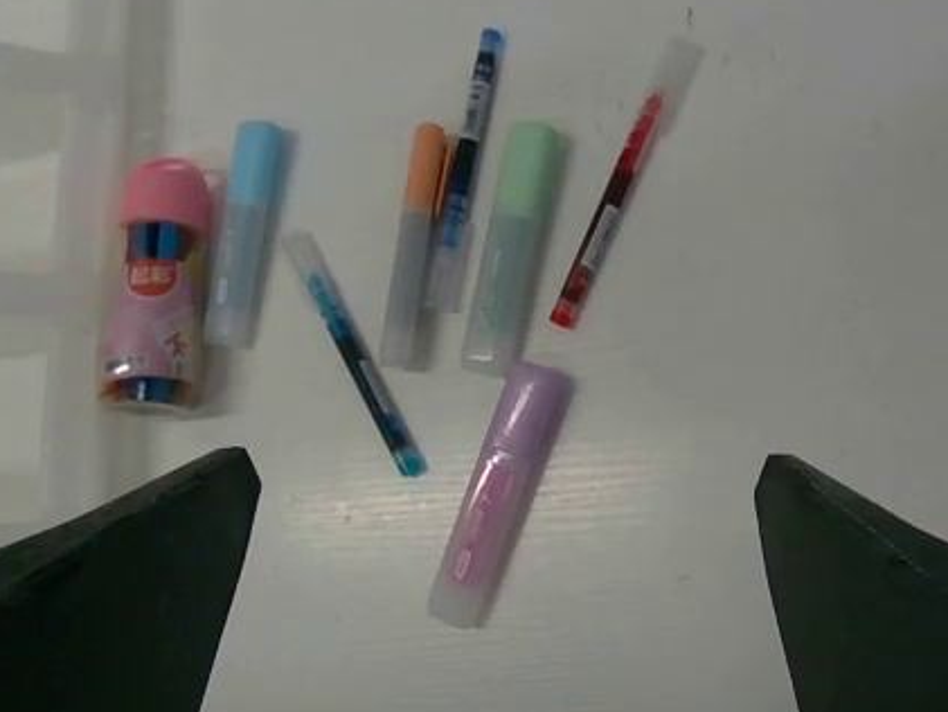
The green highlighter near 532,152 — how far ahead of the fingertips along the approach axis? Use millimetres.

257

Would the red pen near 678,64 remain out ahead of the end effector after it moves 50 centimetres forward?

No.

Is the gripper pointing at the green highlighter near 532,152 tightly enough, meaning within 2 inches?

No.

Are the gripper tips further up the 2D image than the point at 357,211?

No.

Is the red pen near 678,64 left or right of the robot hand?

right

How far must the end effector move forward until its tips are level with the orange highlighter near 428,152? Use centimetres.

26.2

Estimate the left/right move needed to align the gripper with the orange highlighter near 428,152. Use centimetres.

left: 4.7

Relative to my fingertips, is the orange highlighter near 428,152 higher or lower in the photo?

Higher.

